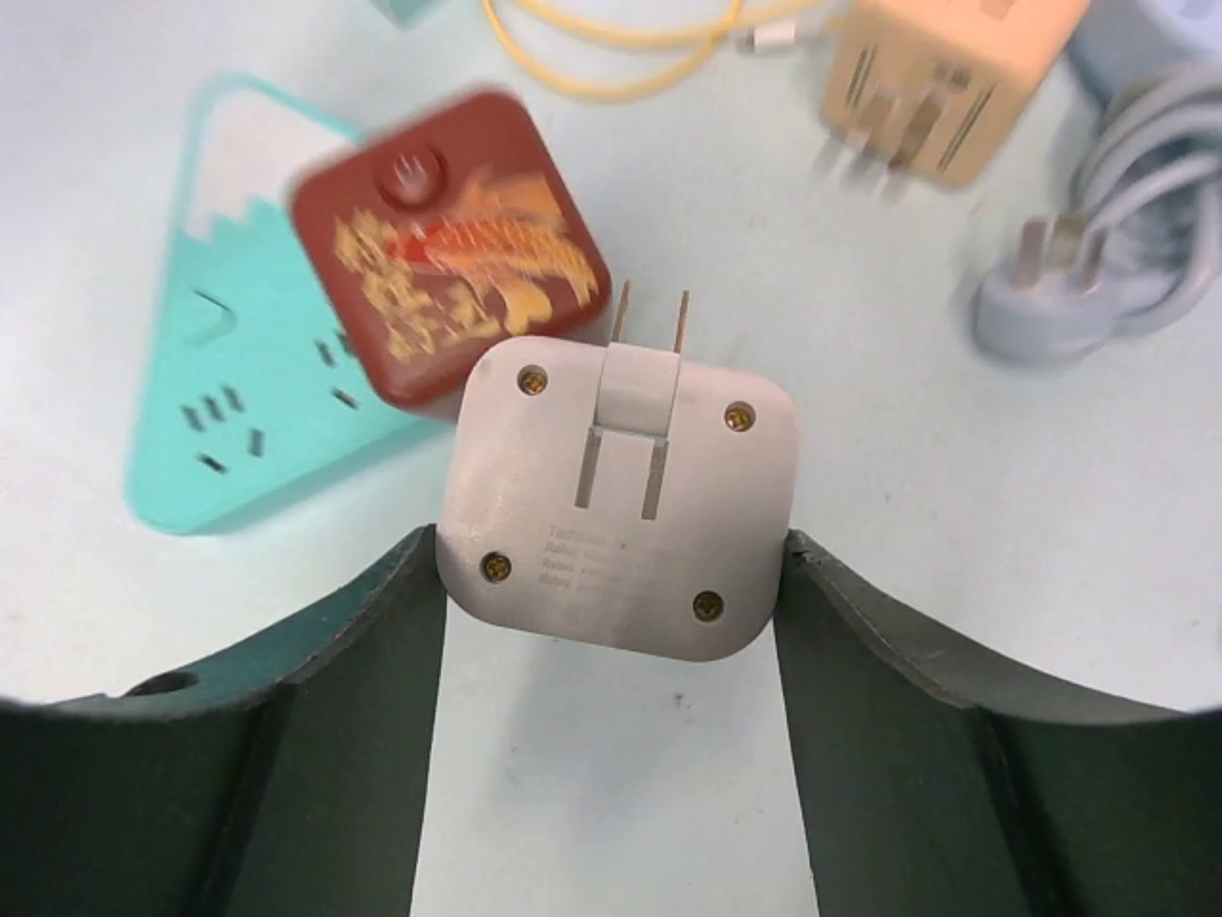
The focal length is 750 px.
Would an on-camera flash light the teal socket more strongly than the white plug?
A: yes
B: no
B
In top-left-origin pixel coordinates, is the y of the teal socket minus the y of the white plug negative or positive?
A: positive
B: negative
B
If you cut out the teal socket and the white plug and pasted them in a row reversing their left-to-right order, which would be leftmost, the white plug or the teal socket?
A: the white plug
B: the teal socket
A
If I poke the teal socket on its right side, will it slide toward the centre of the photo?
A: no
B: yes
A
For the teal socket and the white plug to be equally far from the camera by moving only the teal socket, should the teal socket go away from the camera or toward the camera?
A: away from the camera
B: toward the camera
B
If you swept your eyes up from the bottom edge of the picture, which of the teal socket or the white plug would you come to first?
A: the white plug
B: the teal socket
A
